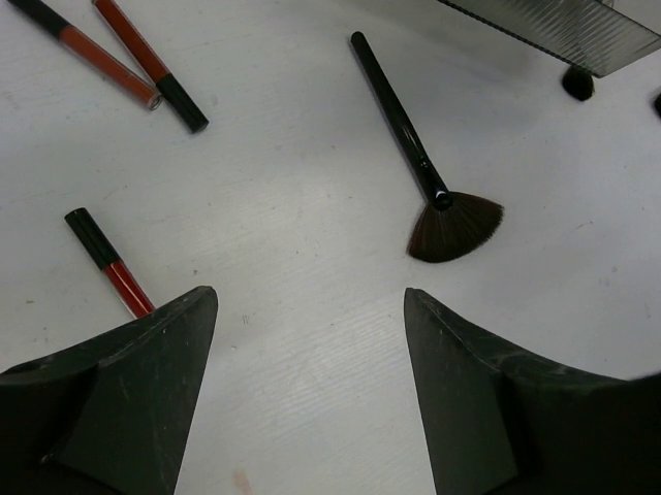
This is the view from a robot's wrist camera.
Check the distance from my fingertips to the black brush handle at <432, 185>. Measure in millimetres. Roughly is fine.
192 millimetres
How far forward along the tool axis does the red-and-black stick at <81, 222> sit relative to the gripper's fingertips (millimetres)? Roughly is fine.
82 millimetres
How far left/right must the TCP travel to sit in line with the red-and-black stick at <81, 222> (millimetres)? Roughly is fine.
left 139 millimetres
